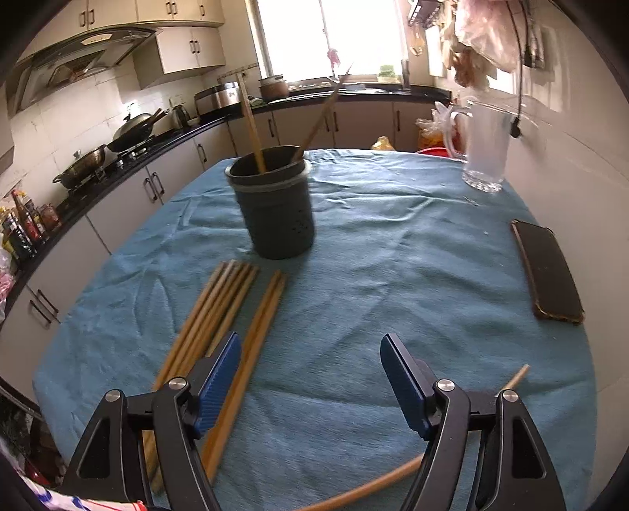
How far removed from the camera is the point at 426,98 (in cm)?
95.3

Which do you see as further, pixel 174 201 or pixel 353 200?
pixel 174 201

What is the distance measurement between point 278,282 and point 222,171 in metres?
0.422

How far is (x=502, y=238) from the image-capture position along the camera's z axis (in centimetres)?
23.3

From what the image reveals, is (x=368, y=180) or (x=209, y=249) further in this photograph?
(x=368, y=180)

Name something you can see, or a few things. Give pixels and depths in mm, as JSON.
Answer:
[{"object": "desk", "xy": [393, 275], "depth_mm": 222}]

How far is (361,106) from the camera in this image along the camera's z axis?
1.118 metres

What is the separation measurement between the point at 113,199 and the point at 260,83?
61.58 inches

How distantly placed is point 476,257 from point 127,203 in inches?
48.40

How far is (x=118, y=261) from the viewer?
32.1 cm

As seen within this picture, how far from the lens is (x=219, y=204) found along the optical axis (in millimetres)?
387

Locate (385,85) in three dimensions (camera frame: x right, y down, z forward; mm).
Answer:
(559, -1386, 1337)

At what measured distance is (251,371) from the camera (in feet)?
0.563

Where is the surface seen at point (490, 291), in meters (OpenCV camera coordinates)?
(0.175, 0.020, 0.187)

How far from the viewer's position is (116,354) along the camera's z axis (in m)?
0.191

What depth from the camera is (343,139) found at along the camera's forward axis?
1.305 meters

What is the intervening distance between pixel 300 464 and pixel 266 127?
1.664 meters

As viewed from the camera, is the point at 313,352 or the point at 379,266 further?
the point at 379,266
